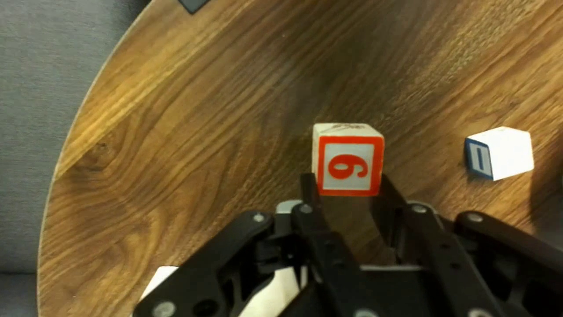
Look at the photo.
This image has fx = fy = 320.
- Find which of the spot at column 260, row 40 and the spot at column 444, row 267 lies farther from the camera.
(A) the spot at column 260, row 40
(B) the spot at column 444, row 267
- (A)
- How far away does the spot at column 220, row 139 sit from the point where this was shot?
(A) 13 centimeters
(B) 25 centimeters
(C) 7 centimeters
- (B)
- From where this photo was taken, how far away is the spot at column 198, row 64?
(A) 13 centimeters
(B) 23 centimeters
- (B)
- Tell me the distance from the viewpoint to the spot at column 496, row 196.
(A) 165 centimeters
(B) 50 centimeters
(C) 90 centimeters
(D) 27 centimeters
- (D)
- What's the depth to the spot at column 7, row 192?
(A) 58 centimeters
(B) 85 centimeters
- (B)
- Give me the range from the camera to the spot at column 80, row 253.
(A) 5 centimeters
(B) 26 centimeters
(C) 9 centimeters
(D) 15 centimeters
- (B)
- How far is it from the spot at column 220, row 139 over to the spot at column 444, row 267?
(A) 38 centimeters
(B) 9 centimeters
(C) 19 centimeters
- (C)
